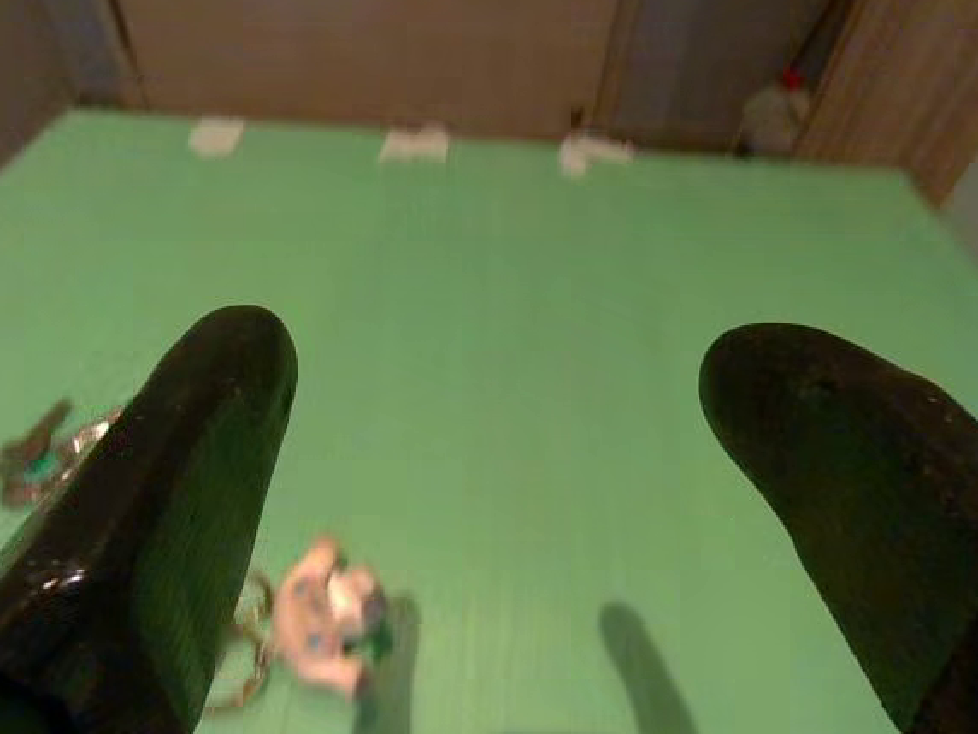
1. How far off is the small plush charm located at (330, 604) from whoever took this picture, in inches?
About 9 in.
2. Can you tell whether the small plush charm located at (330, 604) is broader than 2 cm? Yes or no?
Yes.
